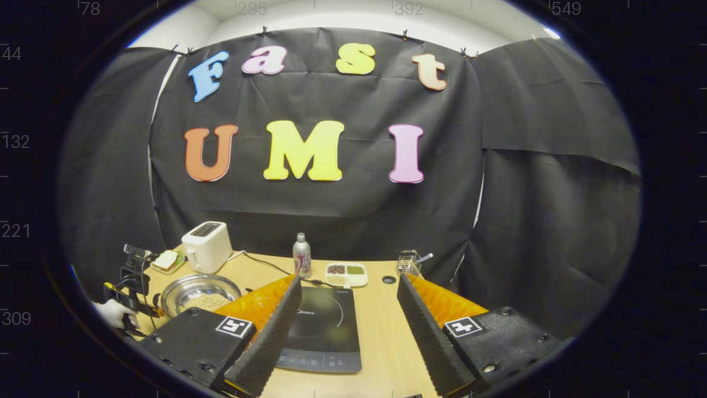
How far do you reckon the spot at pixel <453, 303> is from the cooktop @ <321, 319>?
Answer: 46 cm
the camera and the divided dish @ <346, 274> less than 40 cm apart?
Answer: no
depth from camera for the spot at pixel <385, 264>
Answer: 80 cm
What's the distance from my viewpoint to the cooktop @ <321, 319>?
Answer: 42 cm
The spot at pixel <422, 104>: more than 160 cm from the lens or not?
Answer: no
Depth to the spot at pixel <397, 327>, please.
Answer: 44 cm
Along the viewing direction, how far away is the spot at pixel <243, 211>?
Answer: 85 cm
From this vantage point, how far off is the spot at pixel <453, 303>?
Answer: 9 cm
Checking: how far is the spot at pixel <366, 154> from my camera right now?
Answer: 86 cm
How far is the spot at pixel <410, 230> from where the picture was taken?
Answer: 92 cm
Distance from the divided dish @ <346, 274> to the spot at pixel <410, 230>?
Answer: 40 cm
